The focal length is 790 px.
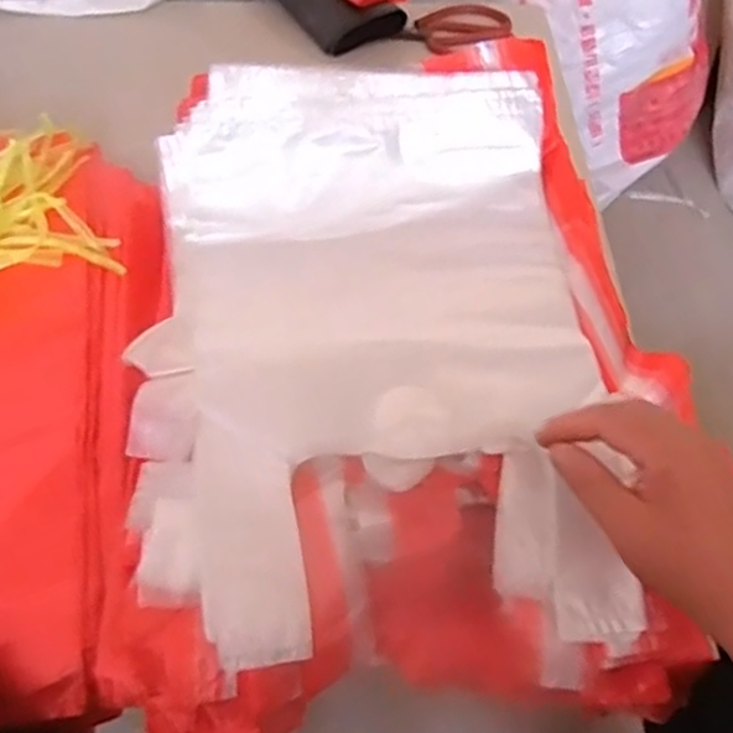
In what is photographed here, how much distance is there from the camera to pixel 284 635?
0.469 meters

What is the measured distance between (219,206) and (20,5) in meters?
0.552

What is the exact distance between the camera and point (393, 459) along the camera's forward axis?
0.498 metres

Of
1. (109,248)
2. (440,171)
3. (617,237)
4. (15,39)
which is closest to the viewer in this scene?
(440,171)

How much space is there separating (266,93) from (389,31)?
1.435 feet

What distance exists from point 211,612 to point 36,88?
28.35 inches

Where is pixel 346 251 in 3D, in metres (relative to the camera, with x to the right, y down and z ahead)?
(-0.016, -0.091, 0.626)

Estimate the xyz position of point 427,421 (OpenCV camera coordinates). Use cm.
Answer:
(4.0, 3.6, 51.1)

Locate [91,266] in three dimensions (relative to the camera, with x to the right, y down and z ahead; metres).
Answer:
(-0.244, -0.088, 0.696)

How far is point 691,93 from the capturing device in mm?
1281

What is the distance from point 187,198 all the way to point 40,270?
0.566 ft

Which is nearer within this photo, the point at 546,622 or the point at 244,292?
the point at 546,622

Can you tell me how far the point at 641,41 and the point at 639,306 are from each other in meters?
0.417

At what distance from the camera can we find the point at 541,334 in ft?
1.895

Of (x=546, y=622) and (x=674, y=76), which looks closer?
(x=546, y=622)

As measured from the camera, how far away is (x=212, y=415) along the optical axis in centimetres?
51.2

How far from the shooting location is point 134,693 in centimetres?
51.3

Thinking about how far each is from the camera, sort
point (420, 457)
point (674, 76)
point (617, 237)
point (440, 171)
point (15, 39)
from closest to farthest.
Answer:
point (420, 457)
point (440, 171)
point (15, 39)
point (674, 76)
point (617, 237)

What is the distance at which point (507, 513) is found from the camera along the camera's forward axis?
51.0 cm

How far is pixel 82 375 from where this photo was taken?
25.00 inches

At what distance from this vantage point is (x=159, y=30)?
0.980 meters

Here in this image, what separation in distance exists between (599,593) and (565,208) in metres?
0.318

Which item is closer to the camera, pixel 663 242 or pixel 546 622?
pixel 546 622
